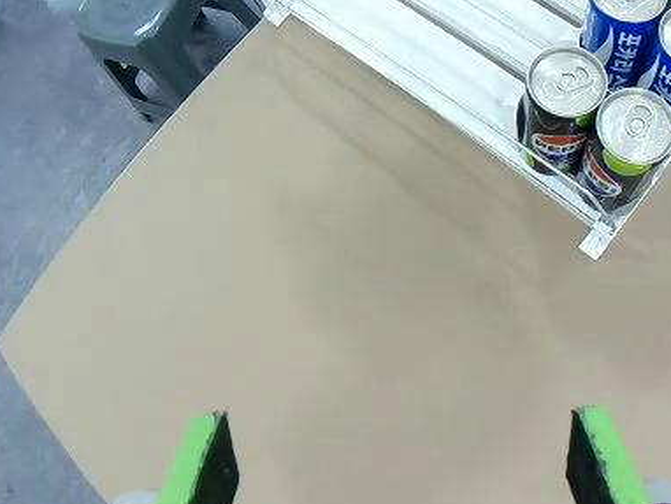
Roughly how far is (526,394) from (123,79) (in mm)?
1368

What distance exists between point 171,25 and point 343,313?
968 millimetres

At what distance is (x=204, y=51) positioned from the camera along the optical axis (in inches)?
64.64

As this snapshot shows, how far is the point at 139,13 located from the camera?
1.23m

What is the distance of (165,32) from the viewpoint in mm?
1231

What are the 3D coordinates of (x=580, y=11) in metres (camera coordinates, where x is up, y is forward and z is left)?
(0.212, 0.499, -0.213)

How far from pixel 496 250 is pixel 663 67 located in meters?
0.19

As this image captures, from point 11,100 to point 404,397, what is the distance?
186.5 centimetres

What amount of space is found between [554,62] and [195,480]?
1.148 ft

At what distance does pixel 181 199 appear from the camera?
565mm

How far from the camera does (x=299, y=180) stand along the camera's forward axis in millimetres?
539

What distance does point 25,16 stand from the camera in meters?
1.93

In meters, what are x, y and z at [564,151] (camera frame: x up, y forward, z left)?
(0.070, 0.420, -0.161)

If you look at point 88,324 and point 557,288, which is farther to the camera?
point 88,324

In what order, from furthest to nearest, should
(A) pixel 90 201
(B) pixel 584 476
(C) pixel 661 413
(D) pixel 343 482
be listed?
(A) pixel 90 201 → (D) pixel 343 482 → (C) pixel 661 413 → (B) pixel 584 476

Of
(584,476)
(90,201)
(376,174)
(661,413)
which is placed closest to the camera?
(584,476)

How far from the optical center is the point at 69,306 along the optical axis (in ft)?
1.88

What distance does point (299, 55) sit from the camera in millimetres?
566

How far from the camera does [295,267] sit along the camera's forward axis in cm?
52.3

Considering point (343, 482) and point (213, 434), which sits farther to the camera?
point (343, 482)

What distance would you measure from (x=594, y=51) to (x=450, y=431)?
0.988ft

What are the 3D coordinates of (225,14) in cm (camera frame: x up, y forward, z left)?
(65.2, 165.6, 31.6)
